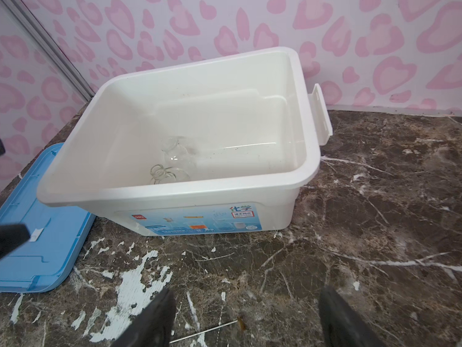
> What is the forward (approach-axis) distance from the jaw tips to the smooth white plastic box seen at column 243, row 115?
~34 centimeters
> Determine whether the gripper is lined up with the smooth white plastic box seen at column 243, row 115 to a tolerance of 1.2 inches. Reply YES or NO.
YES
